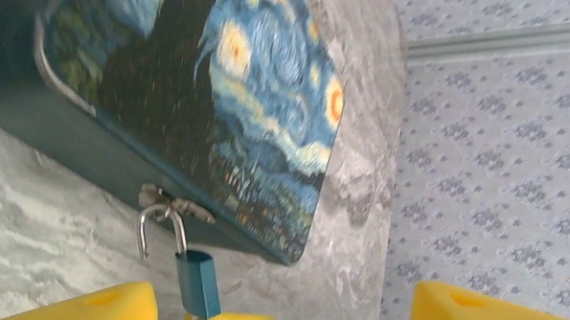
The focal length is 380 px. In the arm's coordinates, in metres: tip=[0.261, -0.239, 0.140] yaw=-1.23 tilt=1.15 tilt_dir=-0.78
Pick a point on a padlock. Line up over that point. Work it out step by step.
Padlock: pixel (197, 283)
Spot straight below the gripper: (1, 240)
Offset right in the picture: about 0.033 m
Offset up in the picture: about -0.016 m
Picture right, in the arm's axes = (cos(yaw), sin(yaw)) = (cos(-1.23), sin(-1.23)) = (0.334, -0.942)
Picture up, in the arm's axes = (-sin(yaw), cos(yaw)) = (0.942, 0.334)
Move = offset right * picture right + offset up * picture up = 0.033 * (0.334, -0.942) + (-0.016) * (0.942, 0.334) = (-0.004, -0.036) m
Goal = tip + move = (0.261, -0.239) + (-0.004, -0.036) = (0.257, -0.275) m
Length of the move = sqrt((-0.004)^2 + (-0.036)^2) = 0.036 m
Lined up already (within 0.02 m)? 0.036 >= 0.02, so no
